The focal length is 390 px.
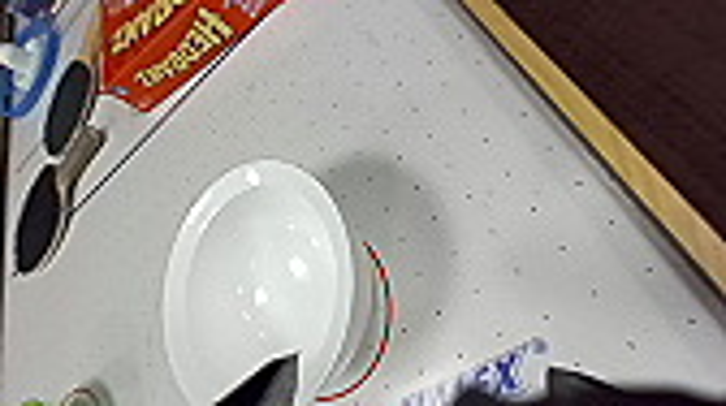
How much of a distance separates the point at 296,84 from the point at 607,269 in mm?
269

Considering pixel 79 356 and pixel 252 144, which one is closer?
pixel 252 144

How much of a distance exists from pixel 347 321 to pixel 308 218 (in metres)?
0.084

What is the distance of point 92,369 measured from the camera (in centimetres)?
41.8

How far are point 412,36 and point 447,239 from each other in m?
0.153

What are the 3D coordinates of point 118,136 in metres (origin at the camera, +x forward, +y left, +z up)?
(0.488, 0.304, 0.084)

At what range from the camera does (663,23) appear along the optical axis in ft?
2.993

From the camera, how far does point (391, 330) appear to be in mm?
242

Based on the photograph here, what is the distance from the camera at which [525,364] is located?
0.197 m

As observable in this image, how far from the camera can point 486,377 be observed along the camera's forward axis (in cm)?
20.6

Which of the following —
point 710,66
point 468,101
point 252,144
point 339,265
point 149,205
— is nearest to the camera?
point 339,265

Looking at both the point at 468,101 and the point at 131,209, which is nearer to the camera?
the point at 468,101

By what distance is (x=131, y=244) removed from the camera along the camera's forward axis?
421 mm

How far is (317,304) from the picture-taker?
0.248 meters

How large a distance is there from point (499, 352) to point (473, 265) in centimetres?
4.7

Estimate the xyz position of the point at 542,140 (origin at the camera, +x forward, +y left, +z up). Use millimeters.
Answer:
(218, -100, 35)

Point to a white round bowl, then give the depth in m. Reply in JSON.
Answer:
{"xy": [261, 269], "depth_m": 0.267}

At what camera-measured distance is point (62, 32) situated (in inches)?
27.55
